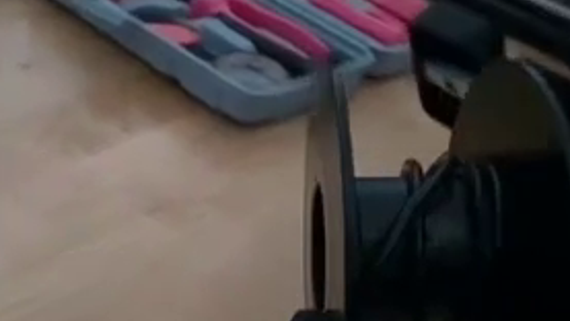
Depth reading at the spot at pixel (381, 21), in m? About 0.500m
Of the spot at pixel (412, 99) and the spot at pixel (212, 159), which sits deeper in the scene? The spot at pixel (412, 99)
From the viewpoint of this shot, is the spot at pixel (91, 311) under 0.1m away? No
